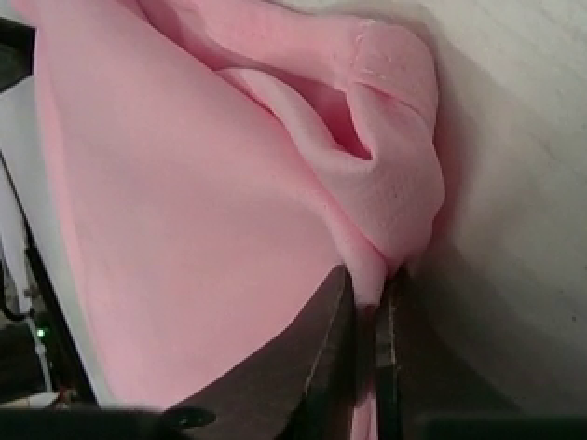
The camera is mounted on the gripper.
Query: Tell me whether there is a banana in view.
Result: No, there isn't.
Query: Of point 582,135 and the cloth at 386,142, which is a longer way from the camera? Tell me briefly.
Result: That's the cloth at 386,142.
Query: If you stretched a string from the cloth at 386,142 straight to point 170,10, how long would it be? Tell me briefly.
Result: 4.6 inches or so.
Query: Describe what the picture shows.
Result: A dark gripper is pinching a folded piece of pink fabric over a pale surface, with some dark equipment and a small green light at the left edge.
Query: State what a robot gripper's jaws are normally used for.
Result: Grasping and holding objects
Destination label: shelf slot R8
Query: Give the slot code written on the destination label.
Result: R8
